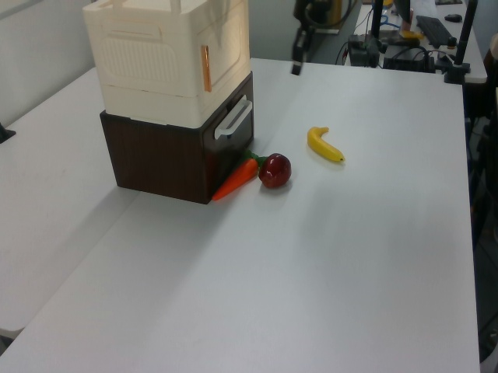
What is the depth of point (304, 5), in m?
0.964
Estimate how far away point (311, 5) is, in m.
0.978
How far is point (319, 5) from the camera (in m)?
0.958
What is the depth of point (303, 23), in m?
0.986
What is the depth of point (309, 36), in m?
1.019
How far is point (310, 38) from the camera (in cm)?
101.8
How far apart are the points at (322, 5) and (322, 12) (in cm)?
1.5
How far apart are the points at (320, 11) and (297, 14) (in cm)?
4.8
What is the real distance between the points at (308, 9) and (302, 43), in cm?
6.8
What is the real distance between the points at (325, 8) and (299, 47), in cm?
9.1
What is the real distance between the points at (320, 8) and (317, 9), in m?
0.005
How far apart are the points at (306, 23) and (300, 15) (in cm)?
2.1
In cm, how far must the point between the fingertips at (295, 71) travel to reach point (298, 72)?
1.1
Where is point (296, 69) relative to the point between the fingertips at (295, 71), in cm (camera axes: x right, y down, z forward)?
0.0, -0.1, -1.7
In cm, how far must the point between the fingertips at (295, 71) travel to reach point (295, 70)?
1.7
